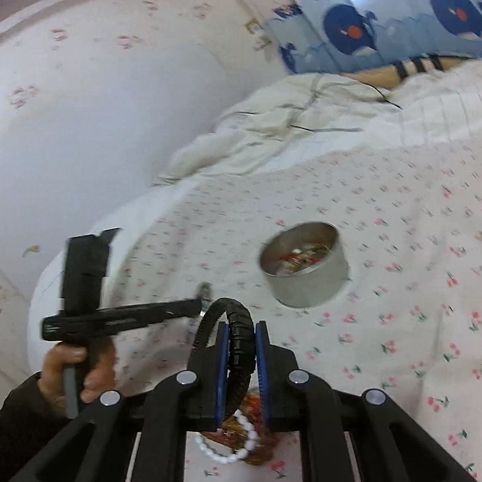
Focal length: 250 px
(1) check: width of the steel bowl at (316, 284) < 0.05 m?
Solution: no
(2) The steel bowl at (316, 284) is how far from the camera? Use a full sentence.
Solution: Looking through the camera, the steel bowl at (316, 284) is about 247 mm away.
